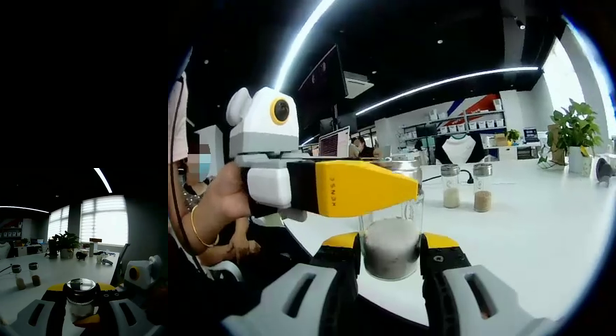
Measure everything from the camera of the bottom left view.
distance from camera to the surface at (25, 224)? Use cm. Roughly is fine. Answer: 342 centimeters
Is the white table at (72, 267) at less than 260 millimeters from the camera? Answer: No
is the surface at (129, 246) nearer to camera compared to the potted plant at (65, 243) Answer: No
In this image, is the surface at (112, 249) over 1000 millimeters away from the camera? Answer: Yes
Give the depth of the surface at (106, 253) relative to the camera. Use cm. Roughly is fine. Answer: 132 centimeters
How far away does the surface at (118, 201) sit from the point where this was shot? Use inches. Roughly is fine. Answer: 70 inches
